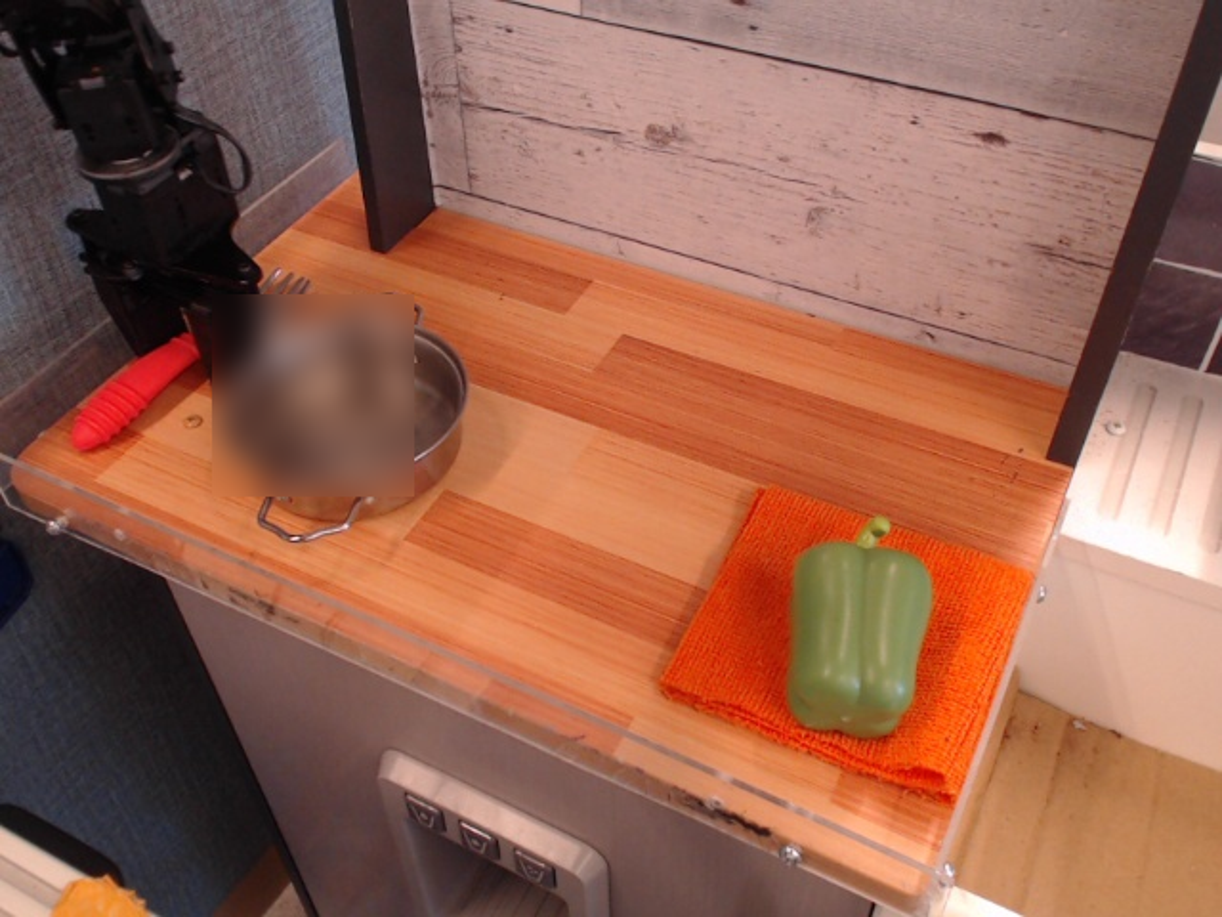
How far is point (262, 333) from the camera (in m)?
0.482
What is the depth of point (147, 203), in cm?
45.5
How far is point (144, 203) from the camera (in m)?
0.455
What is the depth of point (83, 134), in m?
0.438
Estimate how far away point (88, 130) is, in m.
0.437
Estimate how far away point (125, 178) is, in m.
0.443
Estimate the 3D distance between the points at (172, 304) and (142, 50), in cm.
11.4
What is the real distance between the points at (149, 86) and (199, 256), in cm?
6.9
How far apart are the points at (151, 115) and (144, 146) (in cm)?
1.3
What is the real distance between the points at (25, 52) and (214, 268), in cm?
10.1
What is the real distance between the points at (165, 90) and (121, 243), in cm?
7.1
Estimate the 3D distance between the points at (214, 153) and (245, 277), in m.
0.057
